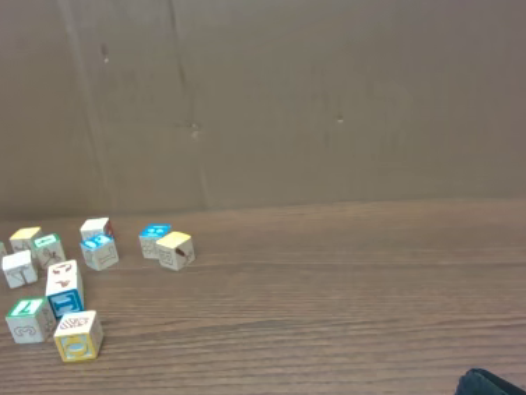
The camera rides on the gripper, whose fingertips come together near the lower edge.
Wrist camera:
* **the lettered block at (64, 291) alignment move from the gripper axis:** 17.2 cm to the left / 17.1 cm down
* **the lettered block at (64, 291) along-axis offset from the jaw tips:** 30.1 cm
